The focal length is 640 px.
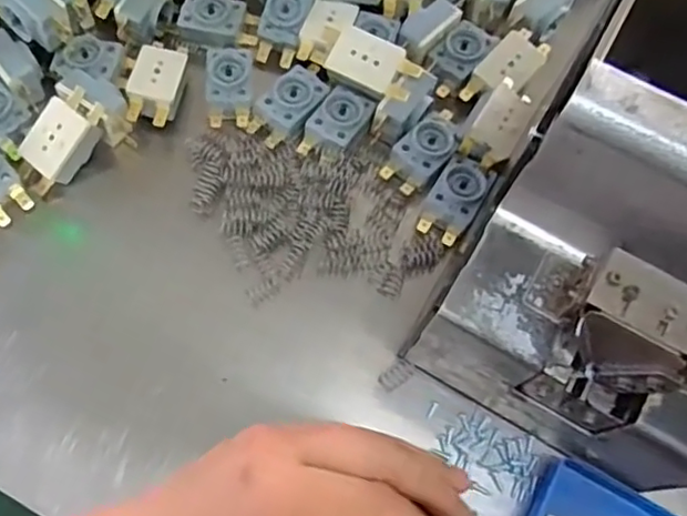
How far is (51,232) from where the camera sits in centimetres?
33.5

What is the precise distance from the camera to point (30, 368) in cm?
30.6

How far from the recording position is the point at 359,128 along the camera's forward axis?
0.358 meters

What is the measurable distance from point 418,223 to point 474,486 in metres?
0.136

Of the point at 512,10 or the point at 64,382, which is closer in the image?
the point at 64,382

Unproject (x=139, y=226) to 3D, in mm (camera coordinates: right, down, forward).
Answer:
(-112, -17, 343)

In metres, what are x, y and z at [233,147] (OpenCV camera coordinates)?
(-0.062, -0.062, 0.359)

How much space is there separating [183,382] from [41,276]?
9.4 centimetres

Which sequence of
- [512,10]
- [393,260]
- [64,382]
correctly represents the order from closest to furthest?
[64,382] → [393,260] → [512,10]

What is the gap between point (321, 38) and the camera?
37.3cm

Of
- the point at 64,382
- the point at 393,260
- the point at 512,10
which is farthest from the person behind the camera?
the point at 512,10

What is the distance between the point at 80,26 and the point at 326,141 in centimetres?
17.0

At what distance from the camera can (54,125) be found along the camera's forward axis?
1.080 feet

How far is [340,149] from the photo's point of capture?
1.168 feet

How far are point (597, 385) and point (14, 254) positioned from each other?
0.937 feet

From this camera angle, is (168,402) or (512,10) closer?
(168,402)

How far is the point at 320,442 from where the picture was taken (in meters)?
0.238

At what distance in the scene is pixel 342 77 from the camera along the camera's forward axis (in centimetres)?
36.1

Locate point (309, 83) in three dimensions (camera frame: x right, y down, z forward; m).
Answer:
(-0.020, -0.098, 0.367)

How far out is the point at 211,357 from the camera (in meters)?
0.316

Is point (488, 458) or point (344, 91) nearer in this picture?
point (488, 458)

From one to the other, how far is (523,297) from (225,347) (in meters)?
0.146

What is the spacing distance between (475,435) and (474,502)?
31 millimetres
